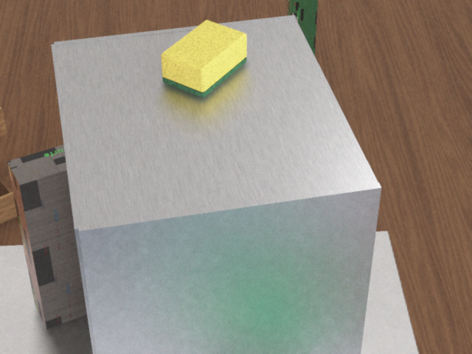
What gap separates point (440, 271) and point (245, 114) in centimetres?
181.3

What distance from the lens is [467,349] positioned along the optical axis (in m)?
2.497

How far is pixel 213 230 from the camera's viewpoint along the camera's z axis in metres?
0.916

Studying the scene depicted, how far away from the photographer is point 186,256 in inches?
36.62

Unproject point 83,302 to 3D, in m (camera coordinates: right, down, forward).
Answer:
(-0.225, 0.184, 1.438)

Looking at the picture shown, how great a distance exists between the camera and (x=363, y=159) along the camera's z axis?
3.150ft

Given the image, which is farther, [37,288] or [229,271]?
[37,288]

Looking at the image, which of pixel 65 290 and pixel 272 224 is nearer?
pixel 272 224

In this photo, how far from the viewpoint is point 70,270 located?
1.387 meters

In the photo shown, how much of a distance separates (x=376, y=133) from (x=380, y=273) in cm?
171.4

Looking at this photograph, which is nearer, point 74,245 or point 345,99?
point 74,245

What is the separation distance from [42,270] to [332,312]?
1.641ft

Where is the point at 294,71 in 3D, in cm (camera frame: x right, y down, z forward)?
(6.5, -11.6, 107.8)

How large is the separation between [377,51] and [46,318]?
2386 millimetres

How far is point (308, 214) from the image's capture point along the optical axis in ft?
3.050

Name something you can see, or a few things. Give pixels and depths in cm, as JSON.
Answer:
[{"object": "sponge", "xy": [204, 58], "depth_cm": 103.1}]

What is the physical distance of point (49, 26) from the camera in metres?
3.705

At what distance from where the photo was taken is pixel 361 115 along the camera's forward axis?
10.725 feet
